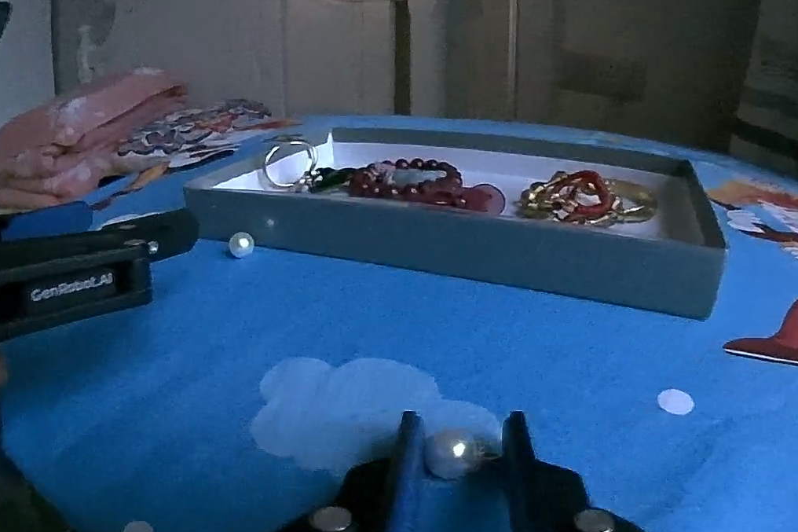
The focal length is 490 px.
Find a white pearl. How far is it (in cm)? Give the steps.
Pixel: (452, 453)
Edge pixels: (441, 431), (463, 474)
Size in the image = √((463 − 441)² + (474 − 431)²) = 48 px
Real size ≈ 1.3 cm
Distance = focal length × real size ÷ size in the image = 490 × 1.3 ÷ 48 = 13.3 cm
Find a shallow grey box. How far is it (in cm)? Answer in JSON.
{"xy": [666, 276], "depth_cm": 18.7}
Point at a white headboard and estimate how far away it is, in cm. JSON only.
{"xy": [247, 6], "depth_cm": 102.2}
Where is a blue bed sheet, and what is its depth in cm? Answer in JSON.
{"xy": [208, 414], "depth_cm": 14.1}
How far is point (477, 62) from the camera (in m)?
0.983
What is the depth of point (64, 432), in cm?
12.5
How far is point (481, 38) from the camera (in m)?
0.952
